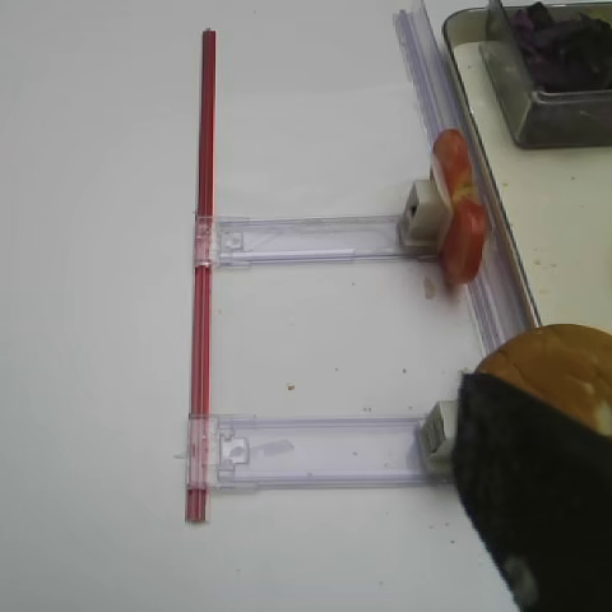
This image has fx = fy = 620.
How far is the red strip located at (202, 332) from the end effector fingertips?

about 25 centimeters

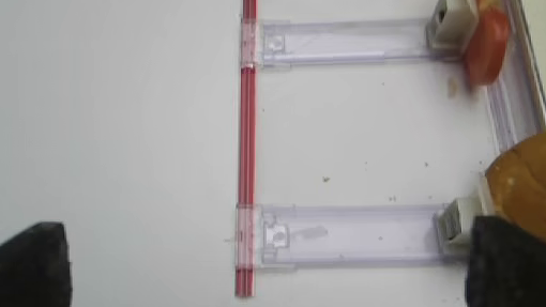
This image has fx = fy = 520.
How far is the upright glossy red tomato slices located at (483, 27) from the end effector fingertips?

about 25 centimeters

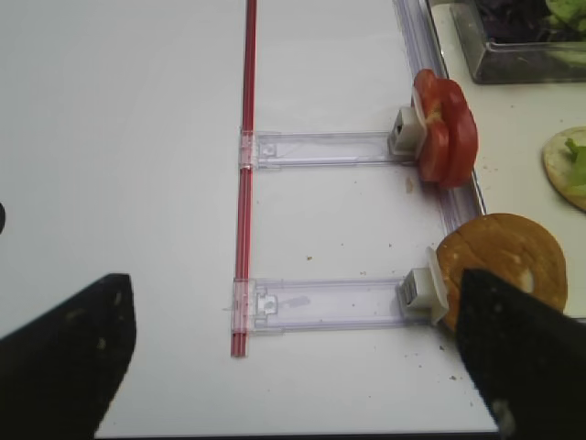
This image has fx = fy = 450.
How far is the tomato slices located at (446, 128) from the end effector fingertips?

about 25 centimeters

